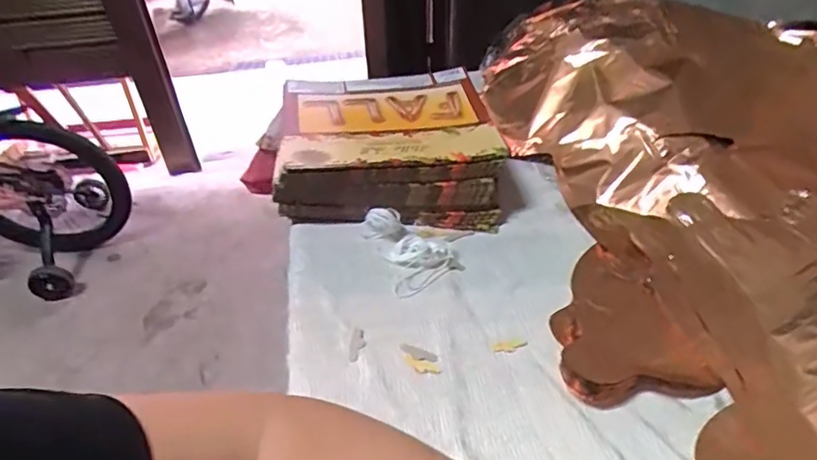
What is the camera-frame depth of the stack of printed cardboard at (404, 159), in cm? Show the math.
Edges: (276, 153), (509, 151)
Real span across the line of sight ~ 23.4 cm
Span in pixels = sqrt((509 - 276)**2 + (153 - 151)**2) = 233 px
Focal length ~ 540 px
Depth = focal length * real span / span in pixels = 540 * 23.4 / 233 = 54.2 cm
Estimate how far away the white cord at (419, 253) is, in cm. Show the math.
Edges: (374, 208), (418, 293)
Real span across the line of sight ~ 8.3 cm
Span in pixels = sqrt((418 - 374)**2 + (293 - 208)**2) = 96 px
Depth = focal length * real span / span in pixels = 540 * 8.3 / 96 = 46.7 cm
